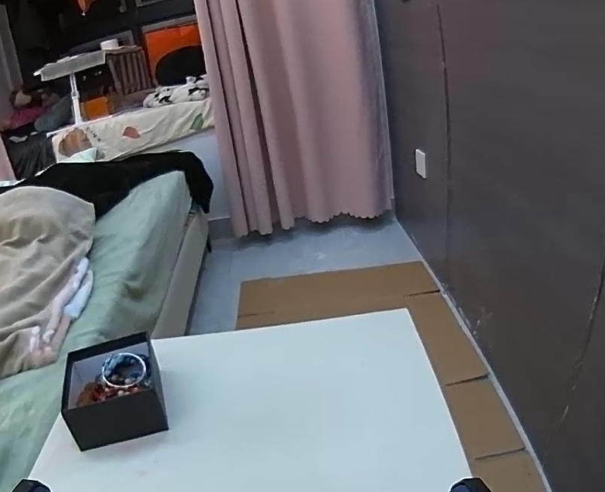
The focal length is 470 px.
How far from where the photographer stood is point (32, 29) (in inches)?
73.74

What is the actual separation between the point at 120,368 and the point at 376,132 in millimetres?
1593

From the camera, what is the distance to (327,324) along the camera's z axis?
1.958ft

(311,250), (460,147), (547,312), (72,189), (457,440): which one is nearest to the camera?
(457,440)

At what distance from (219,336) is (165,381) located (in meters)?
0.10

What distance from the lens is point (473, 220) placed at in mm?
1195

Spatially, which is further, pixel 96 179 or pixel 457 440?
pixel 96 179

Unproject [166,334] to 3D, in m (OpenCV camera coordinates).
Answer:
(-0.320, 0.205, 1.051)

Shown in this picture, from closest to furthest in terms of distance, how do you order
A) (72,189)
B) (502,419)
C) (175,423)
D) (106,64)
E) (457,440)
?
(457,440) < (175,423) < (502,419) < (72,189) < (106,64)

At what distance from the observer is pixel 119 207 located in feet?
4.19

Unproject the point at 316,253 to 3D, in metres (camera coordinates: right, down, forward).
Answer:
(0.056, 0.028, 1.860)

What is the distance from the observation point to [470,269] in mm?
1246

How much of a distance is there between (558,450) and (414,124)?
3.851 ft

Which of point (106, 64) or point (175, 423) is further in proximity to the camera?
point (106, 64)

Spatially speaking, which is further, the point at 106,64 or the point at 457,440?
the point at 106,64

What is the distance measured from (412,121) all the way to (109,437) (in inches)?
58.33

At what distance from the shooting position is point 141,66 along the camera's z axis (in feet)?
8.12

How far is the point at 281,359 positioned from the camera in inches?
21.17

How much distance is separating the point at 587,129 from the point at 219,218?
1619mm

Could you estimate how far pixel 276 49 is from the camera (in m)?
1.72

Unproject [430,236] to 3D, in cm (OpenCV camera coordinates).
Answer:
(44.9, -4.5, 160.4)

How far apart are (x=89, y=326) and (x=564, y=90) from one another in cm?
87.8

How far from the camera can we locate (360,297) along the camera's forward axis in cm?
151.7
